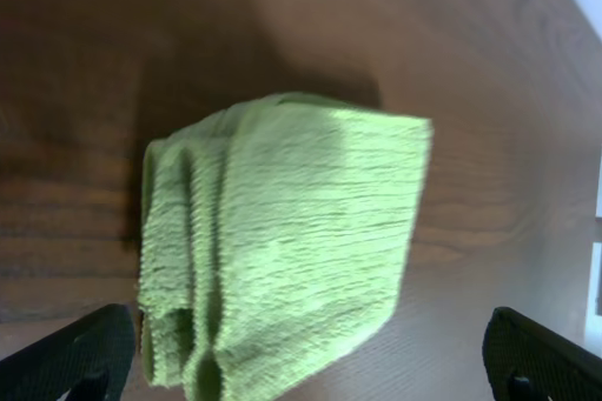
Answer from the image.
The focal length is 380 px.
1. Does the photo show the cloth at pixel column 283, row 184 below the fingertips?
No.
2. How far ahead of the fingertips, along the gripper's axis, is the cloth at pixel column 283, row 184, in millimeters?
Around 62 mm to go.
